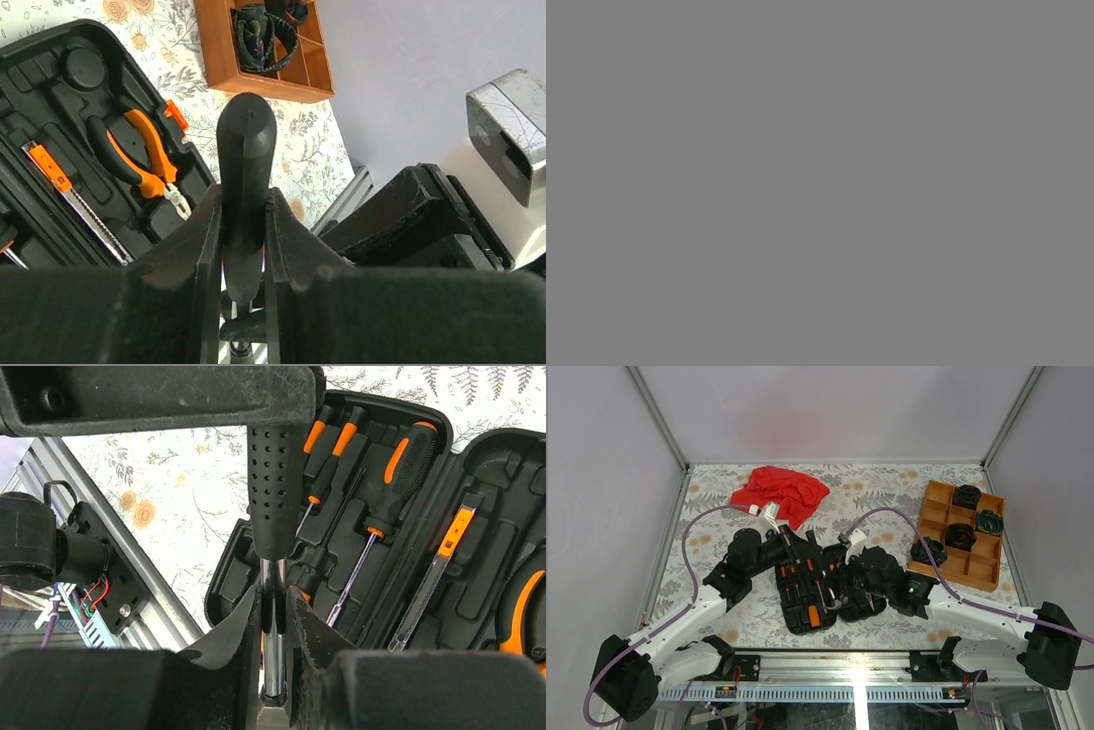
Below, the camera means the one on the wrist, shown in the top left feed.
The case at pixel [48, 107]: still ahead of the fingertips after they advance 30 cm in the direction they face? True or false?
False
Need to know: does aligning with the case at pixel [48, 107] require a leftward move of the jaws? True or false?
True
